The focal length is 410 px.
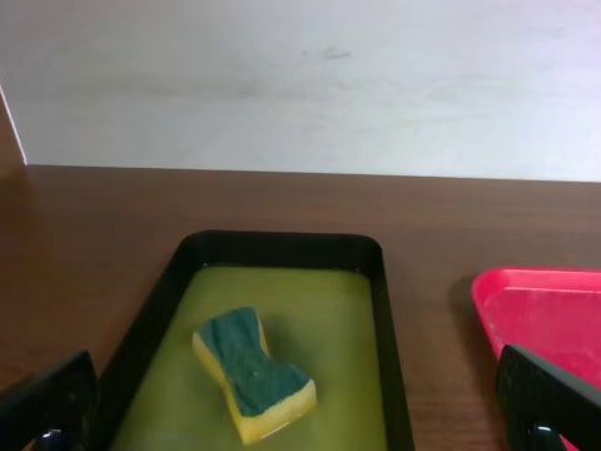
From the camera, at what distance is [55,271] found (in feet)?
1.362

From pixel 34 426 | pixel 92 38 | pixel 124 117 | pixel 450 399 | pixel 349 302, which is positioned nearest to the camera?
pixel 34 426

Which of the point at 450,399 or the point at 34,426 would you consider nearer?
the point at 34,426

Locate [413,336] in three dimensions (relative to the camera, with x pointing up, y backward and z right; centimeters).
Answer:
(-9.0, -33.1, 9.2)

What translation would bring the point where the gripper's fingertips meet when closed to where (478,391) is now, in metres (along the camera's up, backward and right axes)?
(-0.082, -0.189, 0.127)

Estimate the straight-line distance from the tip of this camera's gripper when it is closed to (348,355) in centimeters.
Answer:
22.7

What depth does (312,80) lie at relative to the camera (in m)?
0.556

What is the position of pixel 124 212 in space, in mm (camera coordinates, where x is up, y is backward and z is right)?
(17, -524, -227)

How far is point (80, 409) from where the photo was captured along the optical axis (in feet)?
0.289

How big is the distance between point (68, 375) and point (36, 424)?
0.44 inches

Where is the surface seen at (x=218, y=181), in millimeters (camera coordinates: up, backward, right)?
(66, -602, -121)

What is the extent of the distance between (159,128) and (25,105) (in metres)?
0.213

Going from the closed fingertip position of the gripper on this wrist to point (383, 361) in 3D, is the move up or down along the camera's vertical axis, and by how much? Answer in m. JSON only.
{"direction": "down", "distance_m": 0.064}

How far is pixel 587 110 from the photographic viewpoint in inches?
21.12

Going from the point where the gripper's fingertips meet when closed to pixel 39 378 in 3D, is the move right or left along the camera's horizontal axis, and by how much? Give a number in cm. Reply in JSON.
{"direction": "left", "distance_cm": 4.8}

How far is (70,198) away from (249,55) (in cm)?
31.5

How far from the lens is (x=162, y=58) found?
56.2 cm

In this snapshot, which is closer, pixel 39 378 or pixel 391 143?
pixel 39 378

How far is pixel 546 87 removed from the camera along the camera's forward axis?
0.527m

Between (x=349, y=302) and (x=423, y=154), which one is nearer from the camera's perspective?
(x=349, y=302)

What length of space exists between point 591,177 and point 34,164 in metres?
0.865

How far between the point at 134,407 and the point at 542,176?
59.3cm

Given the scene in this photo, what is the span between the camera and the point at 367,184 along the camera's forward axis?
0.586 m

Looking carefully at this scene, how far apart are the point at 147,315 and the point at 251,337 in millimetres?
86

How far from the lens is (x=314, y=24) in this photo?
521mm

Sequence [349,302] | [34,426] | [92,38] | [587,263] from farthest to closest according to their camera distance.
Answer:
[92,38] > [587,263] > [349,302] > [34,426]

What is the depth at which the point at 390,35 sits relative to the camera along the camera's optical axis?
1.699 feet
